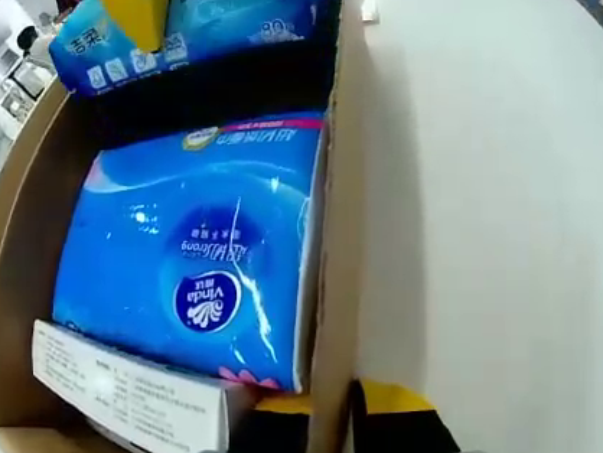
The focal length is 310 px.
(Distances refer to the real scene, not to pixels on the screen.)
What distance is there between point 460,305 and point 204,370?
0.11m

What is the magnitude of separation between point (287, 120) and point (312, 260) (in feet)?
0.17

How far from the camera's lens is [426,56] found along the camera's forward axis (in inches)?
7.26

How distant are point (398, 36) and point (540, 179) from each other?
15.6 cm

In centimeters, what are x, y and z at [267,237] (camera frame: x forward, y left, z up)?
(8.6, 1.0, -0.3)

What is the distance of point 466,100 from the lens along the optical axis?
0.525ft

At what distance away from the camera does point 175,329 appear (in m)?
0.08

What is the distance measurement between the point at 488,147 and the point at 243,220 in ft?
0.46

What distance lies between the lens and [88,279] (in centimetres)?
10.3

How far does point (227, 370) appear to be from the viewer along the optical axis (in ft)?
0.25

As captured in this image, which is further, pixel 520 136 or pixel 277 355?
pixel 520 136

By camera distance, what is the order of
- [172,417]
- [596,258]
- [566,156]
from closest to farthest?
[172,417] < [596,258] < [566,156]

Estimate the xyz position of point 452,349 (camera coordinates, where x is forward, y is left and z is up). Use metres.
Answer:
(0.112, -0.064, -0.053)

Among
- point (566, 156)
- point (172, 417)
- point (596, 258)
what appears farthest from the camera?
point (566, 156)

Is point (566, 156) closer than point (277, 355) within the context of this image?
No

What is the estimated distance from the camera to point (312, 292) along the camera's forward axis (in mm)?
82

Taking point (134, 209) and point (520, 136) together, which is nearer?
point (134, 209)

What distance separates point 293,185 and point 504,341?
0.364 feet

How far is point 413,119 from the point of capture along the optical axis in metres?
0.16

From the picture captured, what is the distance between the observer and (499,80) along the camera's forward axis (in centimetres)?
16.1

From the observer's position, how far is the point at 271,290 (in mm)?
80

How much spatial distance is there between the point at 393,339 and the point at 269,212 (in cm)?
7.9

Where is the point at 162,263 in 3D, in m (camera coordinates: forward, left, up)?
(0.092, 0.046, -0.011)
